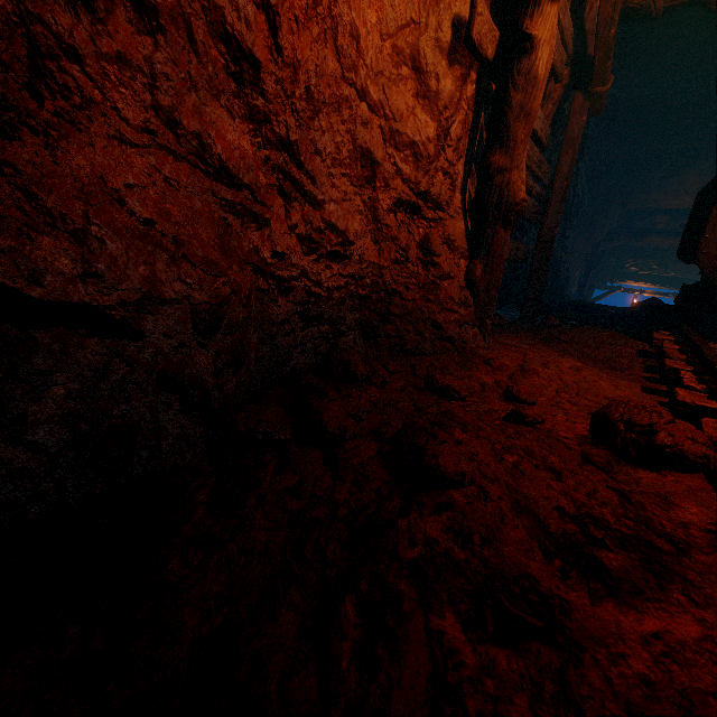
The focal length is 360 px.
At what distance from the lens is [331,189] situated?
2238 mm

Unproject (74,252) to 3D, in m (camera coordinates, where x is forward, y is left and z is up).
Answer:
(1.12, 0.88, 0.33)

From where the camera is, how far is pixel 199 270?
1496mm

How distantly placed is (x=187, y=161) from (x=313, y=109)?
0.82 m

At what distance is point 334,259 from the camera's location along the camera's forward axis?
2424 mm

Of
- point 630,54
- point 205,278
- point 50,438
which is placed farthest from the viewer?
point 630,54

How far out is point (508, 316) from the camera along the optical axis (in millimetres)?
5609

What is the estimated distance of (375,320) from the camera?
284 centimetres

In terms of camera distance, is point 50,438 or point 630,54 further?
point 630,54

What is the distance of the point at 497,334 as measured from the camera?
13.1 feet

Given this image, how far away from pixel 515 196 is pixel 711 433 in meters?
2.00

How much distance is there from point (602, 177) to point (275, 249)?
1076 cm

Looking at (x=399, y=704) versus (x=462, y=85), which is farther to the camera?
(x=462, y=85)

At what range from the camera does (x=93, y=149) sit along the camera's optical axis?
1138 millimetres

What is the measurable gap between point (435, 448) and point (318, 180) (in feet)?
5.68

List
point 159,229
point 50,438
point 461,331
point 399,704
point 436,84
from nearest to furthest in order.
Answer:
point 399,704
point 50,438
point 159,229
point 436,84
point 461,331

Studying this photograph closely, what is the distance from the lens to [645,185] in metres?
9.88

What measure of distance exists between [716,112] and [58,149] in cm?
1121

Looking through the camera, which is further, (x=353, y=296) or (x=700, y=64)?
(x=700, y=64)

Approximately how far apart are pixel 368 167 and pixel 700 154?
34.5 ft

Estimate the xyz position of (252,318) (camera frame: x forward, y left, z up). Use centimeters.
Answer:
(184, 54, 20)

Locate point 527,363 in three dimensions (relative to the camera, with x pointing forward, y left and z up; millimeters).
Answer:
(2738, -1288, -39)

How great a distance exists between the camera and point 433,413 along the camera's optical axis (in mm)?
1759
